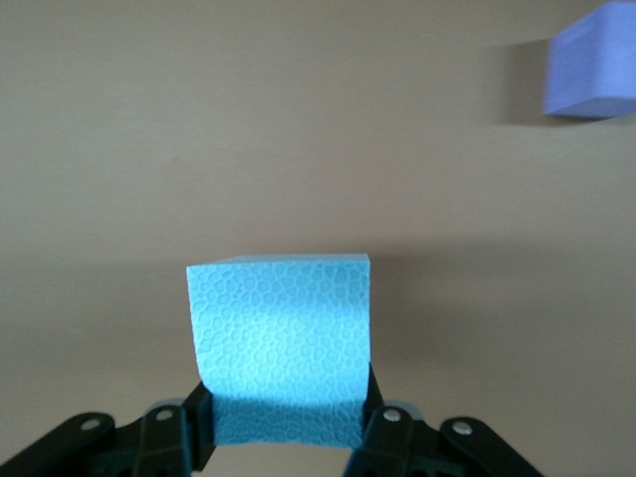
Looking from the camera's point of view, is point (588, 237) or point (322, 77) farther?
point (588, 237)

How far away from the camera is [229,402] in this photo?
0.420ft

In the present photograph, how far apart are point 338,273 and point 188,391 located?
278 mm

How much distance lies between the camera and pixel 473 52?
0.306 meters

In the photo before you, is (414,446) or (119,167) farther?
(119,167)

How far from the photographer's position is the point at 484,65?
307 millimetres

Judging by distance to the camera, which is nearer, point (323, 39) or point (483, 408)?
point (323, 39)

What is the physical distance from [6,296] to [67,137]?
0.146 m

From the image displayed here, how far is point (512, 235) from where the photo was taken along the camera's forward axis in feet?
1.069

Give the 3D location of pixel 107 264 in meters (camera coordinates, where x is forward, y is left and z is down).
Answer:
(0.322, 0.179, 0.021)

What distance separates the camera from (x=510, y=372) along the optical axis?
342 mm

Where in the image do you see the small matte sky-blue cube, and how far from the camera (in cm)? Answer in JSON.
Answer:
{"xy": [280, 343], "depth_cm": 12.3}

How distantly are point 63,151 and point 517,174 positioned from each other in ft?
1.225

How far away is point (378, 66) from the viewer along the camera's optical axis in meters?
0.306

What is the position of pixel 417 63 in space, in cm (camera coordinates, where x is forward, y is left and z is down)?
(30.6, -7.8, -14.2)

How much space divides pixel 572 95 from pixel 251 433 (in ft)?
1.008

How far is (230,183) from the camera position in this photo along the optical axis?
31.5cm

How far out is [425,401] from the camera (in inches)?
13.54
